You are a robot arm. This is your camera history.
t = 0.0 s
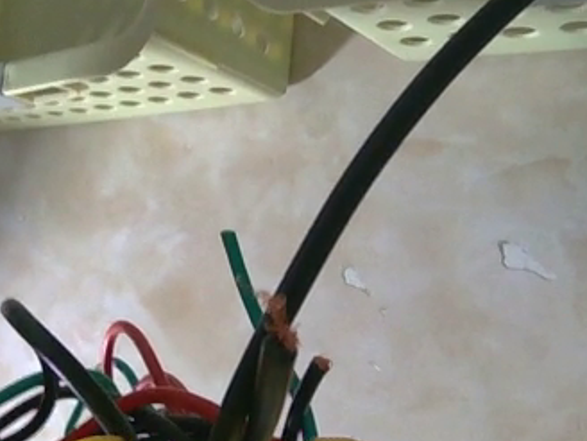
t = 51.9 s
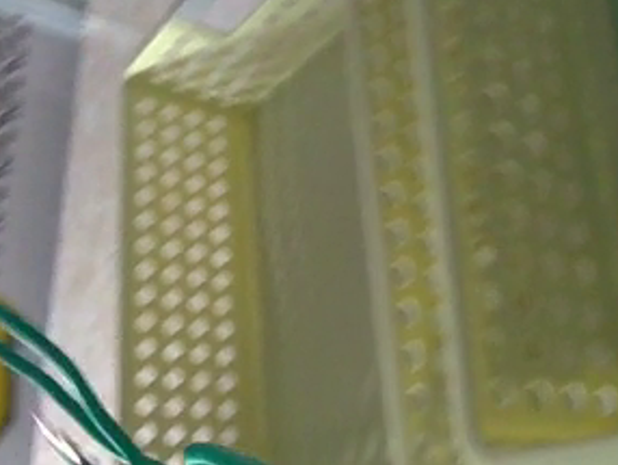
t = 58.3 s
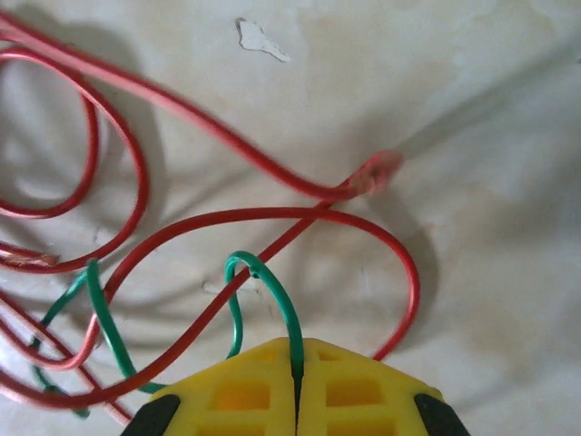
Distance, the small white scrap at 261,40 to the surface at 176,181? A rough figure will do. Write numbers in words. Forty-eight millimetres
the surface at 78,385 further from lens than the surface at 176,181 Yes
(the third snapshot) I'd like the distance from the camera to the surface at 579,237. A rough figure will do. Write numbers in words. One hundred six millimetres
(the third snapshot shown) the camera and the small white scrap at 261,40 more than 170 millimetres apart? No
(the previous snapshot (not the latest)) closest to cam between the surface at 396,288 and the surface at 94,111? The surface at 396,288
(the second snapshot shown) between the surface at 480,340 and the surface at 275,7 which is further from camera The surface at 275,7
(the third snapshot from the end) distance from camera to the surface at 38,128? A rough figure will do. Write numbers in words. Three hundred thirty-one millimetres
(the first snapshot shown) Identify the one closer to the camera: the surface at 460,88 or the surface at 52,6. The surface at 460,88
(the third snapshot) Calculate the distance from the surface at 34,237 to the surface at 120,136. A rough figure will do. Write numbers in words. Forty-seven millimetres
